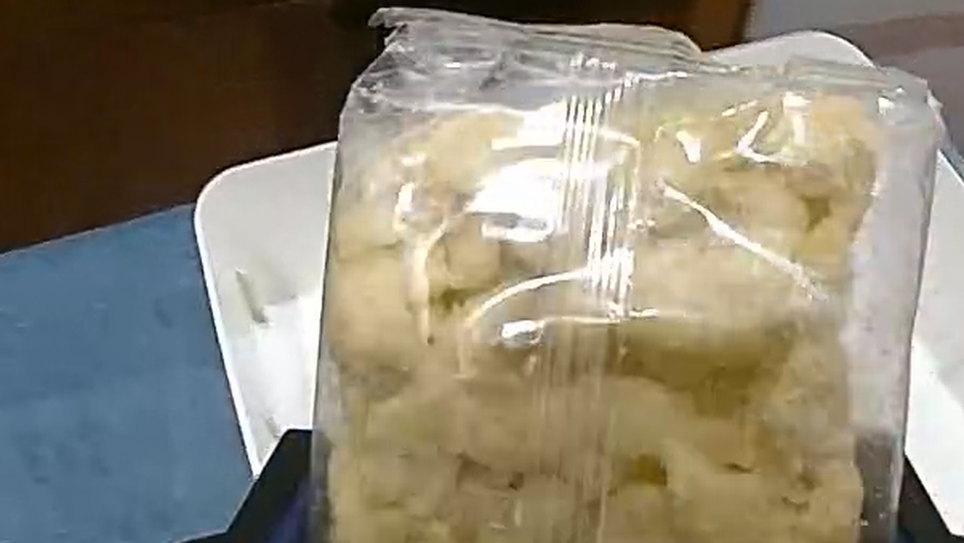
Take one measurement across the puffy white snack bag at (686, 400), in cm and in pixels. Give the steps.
True span ~ 6.0 cm
Edges: (320, 357), (904, 426)
Apparent span = sqrt((904 - 320)**2 + (426 - 357)**2) = 588 px
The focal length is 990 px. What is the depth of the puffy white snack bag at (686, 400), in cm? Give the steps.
Depth = focal length * true span / apparent span = 990 * 6.0 / 588 = 10.1 cm
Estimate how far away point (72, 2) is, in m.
1.41
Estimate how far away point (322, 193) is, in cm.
40.5
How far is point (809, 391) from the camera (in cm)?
9.3
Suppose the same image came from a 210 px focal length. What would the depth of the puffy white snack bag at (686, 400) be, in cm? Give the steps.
Depth = focal length * true span / apparent span = 210 * 6.0 / 588 = 2.1 cm
